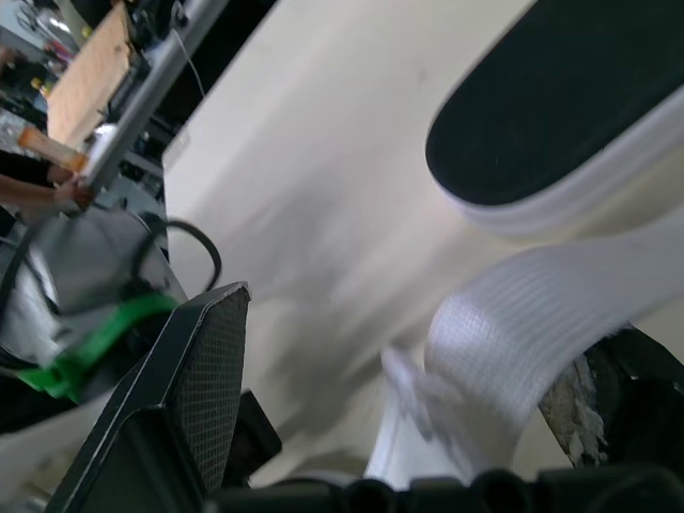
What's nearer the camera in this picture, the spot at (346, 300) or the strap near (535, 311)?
strap near (535, 311)
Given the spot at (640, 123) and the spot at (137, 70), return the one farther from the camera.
spot at (137, 70)
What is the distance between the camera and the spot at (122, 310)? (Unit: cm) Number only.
16.4
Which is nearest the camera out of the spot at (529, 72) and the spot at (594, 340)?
spot at (594, 340)
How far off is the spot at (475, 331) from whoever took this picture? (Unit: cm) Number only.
7.8
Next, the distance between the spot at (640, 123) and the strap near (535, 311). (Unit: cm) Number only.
10.3
